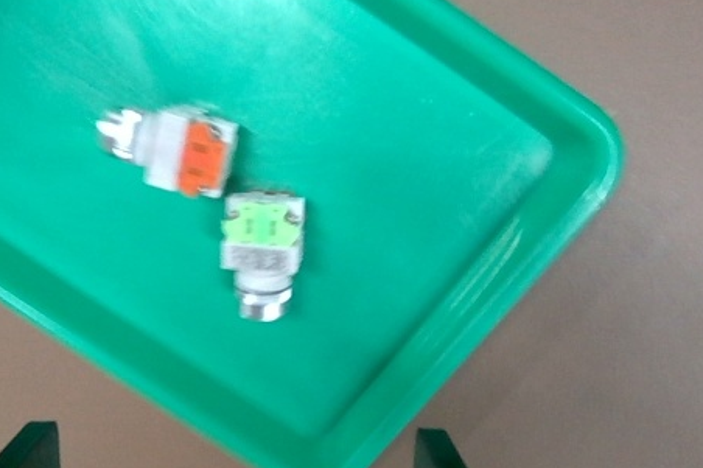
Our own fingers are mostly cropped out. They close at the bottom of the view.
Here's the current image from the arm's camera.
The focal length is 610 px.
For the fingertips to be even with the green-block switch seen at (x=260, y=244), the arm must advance 13.4 centimeters.
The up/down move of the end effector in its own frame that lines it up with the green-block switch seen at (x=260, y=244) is 4.6 centimeters up.
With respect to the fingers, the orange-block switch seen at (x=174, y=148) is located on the left.
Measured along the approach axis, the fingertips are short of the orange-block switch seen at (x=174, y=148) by 13.0 centimeters.
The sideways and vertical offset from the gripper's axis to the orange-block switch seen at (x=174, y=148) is 3.8 centimeters to the left and 9.2 centimeters up.
